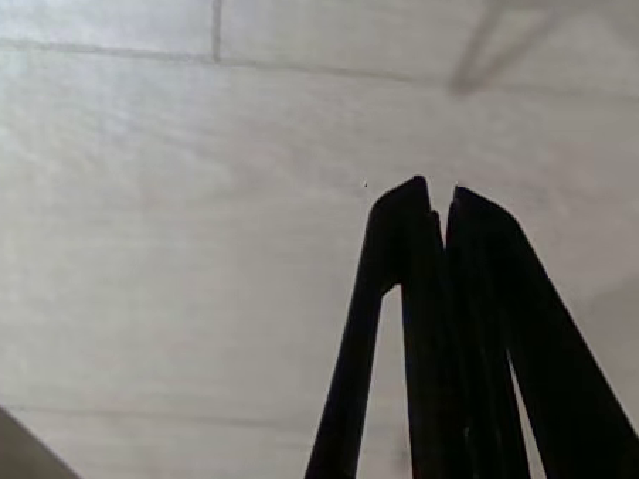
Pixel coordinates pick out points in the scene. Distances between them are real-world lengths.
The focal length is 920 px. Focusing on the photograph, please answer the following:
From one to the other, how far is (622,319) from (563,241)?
57 mm

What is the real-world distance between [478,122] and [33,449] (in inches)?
11.63

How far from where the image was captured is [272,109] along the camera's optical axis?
424 mm

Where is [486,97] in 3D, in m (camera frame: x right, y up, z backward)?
(0.078, 0.066, -0.420)

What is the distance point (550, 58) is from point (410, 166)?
0.081 meters

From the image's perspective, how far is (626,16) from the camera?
40.3 cm

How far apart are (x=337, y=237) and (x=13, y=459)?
0.725 feet

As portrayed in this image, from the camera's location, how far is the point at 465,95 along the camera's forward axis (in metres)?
0.419

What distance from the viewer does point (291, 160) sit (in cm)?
43.4

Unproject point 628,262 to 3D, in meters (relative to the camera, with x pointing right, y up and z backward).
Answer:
(0.156, -0.012, -0.453)

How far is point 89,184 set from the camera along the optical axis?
1.444ft

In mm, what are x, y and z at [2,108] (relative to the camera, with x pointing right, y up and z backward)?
(-144, 60, -425)

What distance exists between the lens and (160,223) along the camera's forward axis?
0.448 metres

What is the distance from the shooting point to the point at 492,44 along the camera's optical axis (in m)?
0.410

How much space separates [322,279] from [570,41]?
0.540 ft

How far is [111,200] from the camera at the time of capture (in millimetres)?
443

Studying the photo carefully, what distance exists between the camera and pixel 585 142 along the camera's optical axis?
1.403 feet

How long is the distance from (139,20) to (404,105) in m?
0.124
